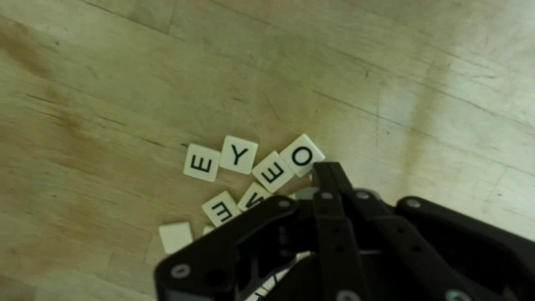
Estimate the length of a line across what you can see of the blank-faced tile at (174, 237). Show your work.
Actual size ≈ 2.0 cm
Opposite edges: (161, 241), (191, 233)
Apparent size = √((191 - 161)² + (241 - 233)²) = 31 px
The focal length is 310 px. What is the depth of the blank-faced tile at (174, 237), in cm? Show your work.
Distance = focal length · actual size / apparent size = 310 · 2.0 / 31 = 20.0 cm
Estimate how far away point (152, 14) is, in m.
0.161
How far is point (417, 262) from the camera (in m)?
0.081
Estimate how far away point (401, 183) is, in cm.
17.6
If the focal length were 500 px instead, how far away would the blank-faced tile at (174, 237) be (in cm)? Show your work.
Distance = focal length · actual size / apparent size = 500 · 2.0 / 31 = 32.3 cm
